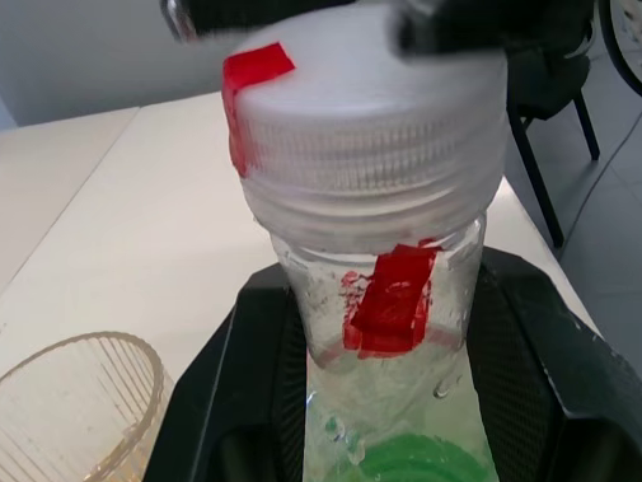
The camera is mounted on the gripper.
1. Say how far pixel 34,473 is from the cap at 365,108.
Between pixel 34,473 and the cap at 365,108, the distance is 189 millimeters.
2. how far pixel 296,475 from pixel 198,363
Measured in 3D, the distance from pixel 296,475 to pixel 198,363 is 21 millimeters.
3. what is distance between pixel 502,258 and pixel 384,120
Pixel 502,258 and pixel 384,120 sit about 37 millimeters from each other.
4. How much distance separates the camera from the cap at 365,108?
The camera's distance to the cap at 365,108 comes out to 52 millimeters.
